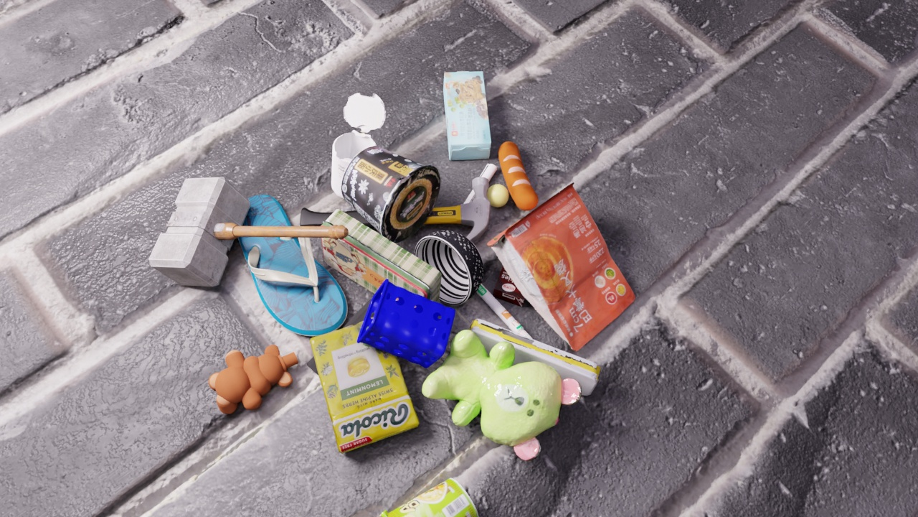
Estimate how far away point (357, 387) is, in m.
0.96
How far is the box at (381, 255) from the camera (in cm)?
103.5
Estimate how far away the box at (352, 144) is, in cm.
111.7
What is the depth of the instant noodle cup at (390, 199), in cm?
105.0
